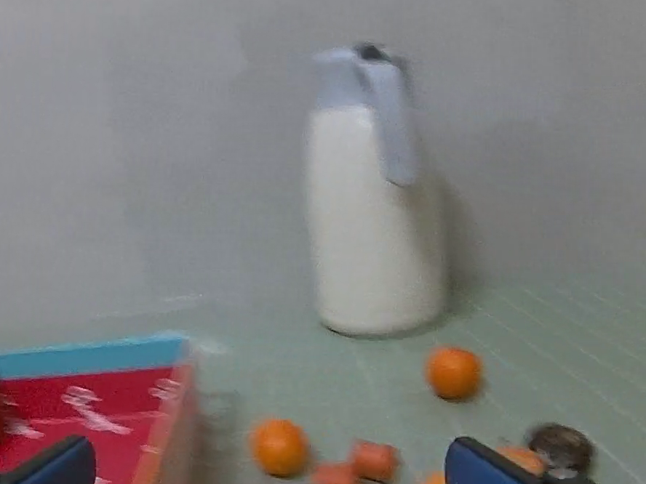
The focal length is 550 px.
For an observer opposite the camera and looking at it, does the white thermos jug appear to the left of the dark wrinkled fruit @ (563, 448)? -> No.
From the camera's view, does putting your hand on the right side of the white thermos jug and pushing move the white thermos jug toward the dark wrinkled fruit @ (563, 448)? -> No.
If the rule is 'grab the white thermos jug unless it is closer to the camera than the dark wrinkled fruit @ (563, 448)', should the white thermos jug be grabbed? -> Yes.
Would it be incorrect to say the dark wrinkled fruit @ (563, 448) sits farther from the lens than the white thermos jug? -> Yes.
